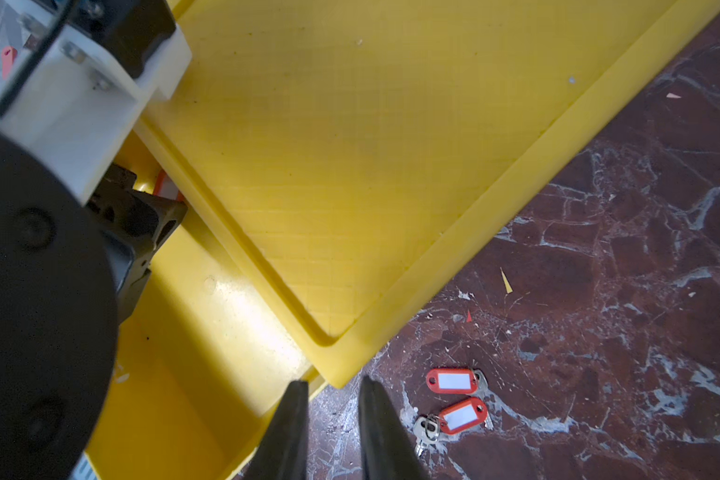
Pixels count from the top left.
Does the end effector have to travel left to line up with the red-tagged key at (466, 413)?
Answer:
no
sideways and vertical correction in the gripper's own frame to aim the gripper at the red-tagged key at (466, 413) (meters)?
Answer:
0.132 right and 0.218 down
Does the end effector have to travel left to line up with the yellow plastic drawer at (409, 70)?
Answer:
no
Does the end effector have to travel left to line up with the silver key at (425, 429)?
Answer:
no
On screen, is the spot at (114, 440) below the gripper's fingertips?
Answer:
yes
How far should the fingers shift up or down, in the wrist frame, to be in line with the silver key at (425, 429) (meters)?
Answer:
0.239 down
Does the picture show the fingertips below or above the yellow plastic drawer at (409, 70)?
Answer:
below
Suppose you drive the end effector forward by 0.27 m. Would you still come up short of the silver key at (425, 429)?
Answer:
no
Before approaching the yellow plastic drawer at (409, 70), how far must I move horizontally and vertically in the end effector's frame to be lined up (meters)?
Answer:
0.032 right and 0.079 up
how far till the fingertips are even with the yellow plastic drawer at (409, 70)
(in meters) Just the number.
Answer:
0.082
